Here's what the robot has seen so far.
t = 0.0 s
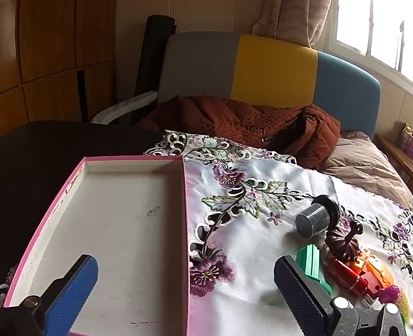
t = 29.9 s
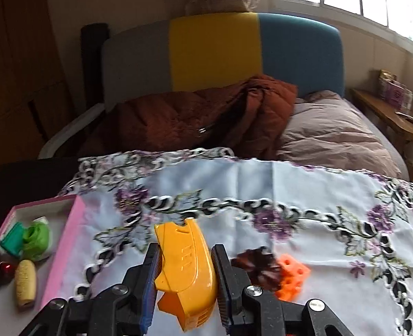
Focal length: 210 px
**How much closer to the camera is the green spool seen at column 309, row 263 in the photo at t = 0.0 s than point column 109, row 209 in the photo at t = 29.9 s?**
11.3 cm.

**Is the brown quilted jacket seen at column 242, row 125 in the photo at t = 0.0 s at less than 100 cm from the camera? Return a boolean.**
True

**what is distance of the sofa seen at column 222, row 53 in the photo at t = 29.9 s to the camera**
78.1 cm.

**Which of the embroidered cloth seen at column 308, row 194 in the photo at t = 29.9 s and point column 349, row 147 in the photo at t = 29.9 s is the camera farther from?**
Point column 349, row 147 in the photo at t = 29.9 s.

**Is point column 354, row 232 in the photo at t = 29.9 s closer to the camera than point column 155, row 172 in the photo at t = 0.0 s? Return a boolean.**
True

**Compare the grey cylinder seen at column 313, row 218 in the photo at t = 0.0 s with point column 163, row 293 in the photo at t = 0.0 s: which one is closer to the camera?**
Point column 163, row 293 in the photo at t = 0.0 s.

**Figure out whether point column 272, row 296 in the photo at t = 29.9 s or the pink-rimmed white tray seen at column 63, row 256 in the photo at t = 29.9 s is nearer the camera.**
Point column 272, row 296 in the photo at t = 29.9 s.

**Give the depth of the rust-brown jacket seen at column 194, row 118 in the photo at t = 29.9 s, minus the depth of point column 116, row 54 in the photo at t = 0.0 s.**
-63.6 cm.

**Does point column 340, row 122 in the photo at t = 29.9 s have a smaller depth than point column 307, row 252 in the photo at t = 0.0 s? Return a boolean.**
False

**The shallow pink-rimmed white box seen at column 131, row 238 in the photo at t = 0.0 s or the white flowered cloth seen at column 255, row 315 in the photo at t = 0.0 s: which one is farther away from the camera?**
The shallow pink-rimmed white box.

